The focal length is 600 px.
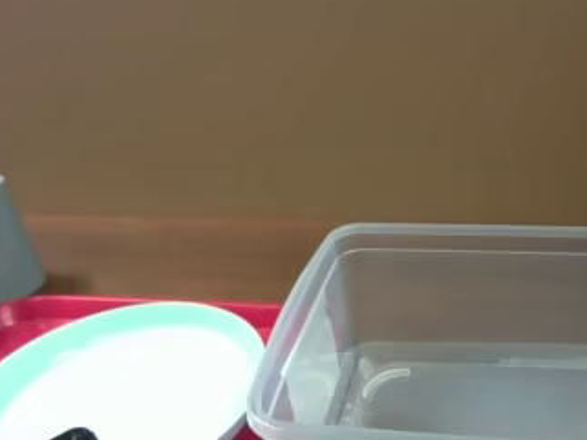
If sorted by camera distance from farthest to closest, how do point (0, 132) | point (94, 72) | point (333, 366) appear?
point (0, 132)
point (94, 72)
point (333, 366)

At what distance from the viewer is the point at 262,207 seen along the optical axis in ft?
2.159

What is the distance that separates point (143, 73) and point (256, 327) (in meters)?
0.311

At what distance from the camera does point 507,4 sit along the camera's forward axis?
1.654 feet

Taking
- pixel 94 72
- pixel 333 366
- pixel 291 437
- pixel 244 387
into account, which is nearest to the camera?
pixel 291 437

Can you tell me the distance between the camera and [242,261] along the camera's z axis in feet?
1.877

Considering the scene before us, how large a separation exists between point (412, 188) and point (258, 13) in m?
0.223

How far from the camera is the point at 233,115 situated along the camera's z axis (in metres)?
0.624

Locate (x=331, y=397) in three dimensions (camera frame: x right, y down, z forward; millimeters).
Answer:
(23, 102, 339)

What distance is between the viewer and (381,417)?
35.6 cm

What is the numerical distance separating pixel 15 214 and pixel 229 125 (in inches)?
8.28

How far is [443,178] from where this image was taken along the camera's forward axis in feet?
1.921

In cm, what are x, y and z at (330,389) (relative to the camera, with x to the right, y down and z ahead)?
(2.2, 9.7, 33.5)

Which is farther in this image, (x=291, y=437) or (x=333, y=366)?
(x=333, y=366)

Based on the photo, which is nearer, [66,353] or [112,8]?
[66,353]

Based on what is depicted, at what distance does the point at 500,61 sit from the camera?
525mm

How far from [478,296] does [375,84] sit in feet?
0.879

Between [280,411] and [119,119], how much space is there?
19.03 inches

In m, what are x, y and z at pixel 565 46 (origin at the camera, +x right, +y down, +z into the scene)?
(0.243, -0.156, 0.503)

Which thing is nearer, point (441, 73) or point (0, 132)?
point (441, 73)

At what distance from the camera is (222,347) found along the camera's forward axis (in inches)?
17.03

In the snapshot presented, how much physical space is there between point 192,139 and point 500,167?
0.318 meters

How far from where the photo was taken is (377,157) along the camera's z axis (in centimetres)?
59.7
